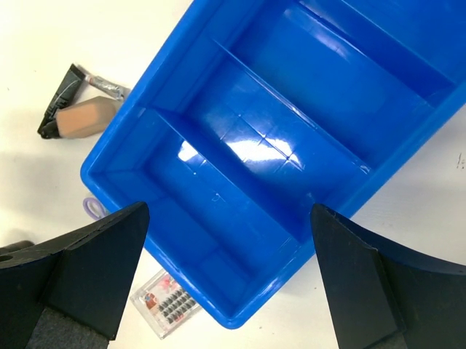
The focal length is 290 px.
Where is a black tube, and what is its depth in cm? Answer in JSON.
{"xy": [73, 79], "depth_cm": 34.1}
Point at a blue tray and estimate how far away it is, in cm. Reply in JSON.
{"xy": [274, 107], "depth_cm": 28.9}
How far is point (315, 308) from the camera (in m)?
0.296
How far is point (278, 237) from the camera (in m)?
0.295
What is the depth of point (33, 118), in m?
0.376
